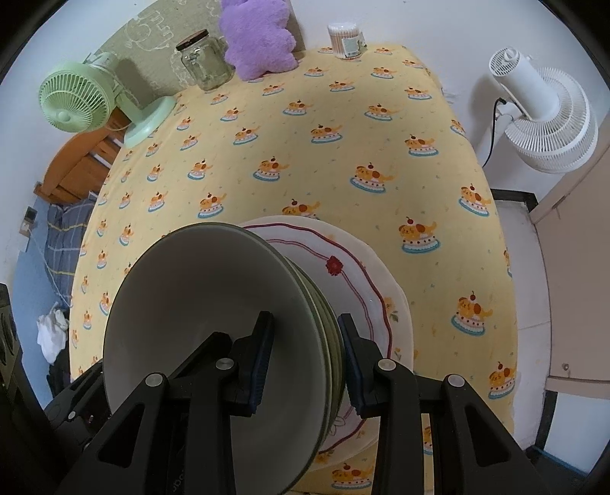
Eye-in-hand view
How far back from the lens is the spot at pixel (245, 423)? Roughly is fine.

0.10 m

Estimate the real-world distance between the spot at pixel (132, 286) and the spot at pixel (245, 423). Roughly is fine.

0.10 m

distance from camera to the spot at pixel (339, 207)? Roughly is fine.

0.22 m

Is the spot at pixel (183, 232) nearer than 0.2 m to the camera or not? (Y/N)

Y

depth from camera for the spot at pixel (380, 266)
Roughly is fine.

0.16 m

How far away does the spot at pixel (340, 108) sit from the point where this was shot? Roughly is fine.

0.27 m

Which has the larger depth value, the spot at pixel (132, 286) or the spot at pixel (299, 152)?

the spot at pixel (299, 152)

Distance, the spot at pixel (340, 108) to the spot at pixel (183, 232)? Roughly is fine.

0.28 m

